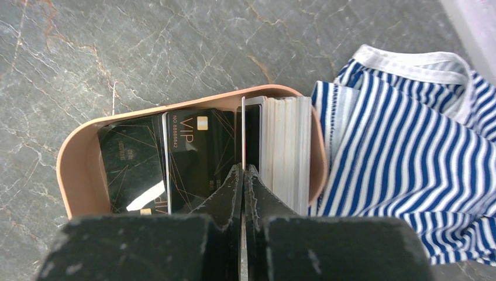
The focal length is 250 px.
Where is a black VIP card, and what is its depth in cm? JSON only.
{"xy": [199, 130], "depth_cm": 20.0}
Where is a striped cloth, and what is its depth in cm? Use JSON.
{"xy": [405, 108], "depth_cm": 20.6}
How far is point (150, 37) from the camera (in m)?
0.211
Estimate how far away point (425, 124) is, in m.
0.208
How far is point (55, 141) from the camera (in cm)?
20.9
